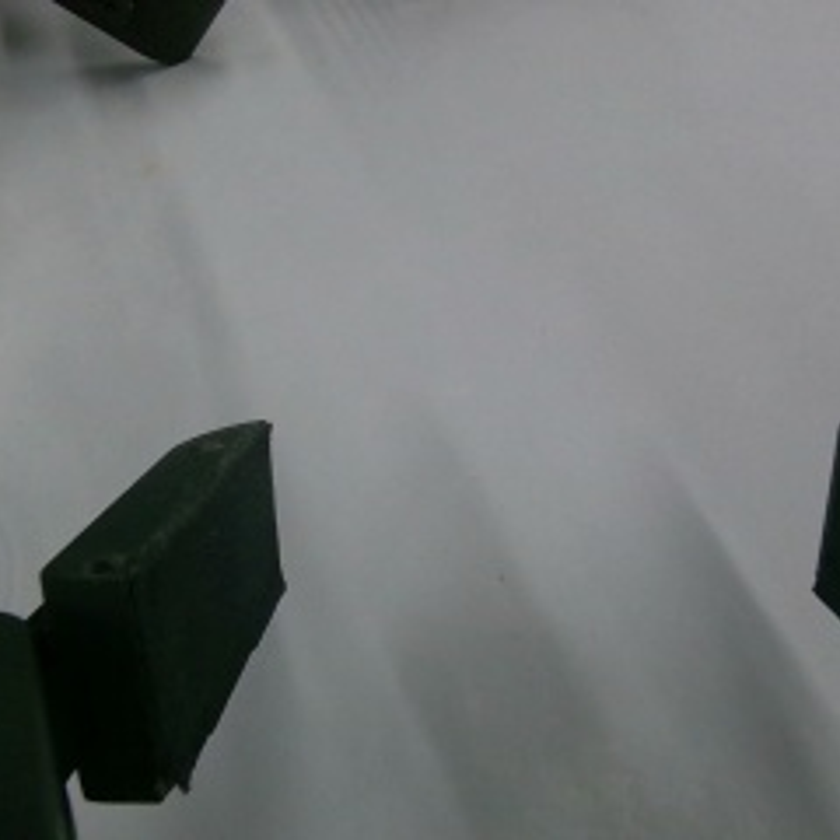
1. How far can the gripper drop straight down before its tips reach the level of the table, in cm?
2.1 cm
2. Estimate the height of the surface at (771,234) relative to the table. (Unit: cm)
0.0 cm
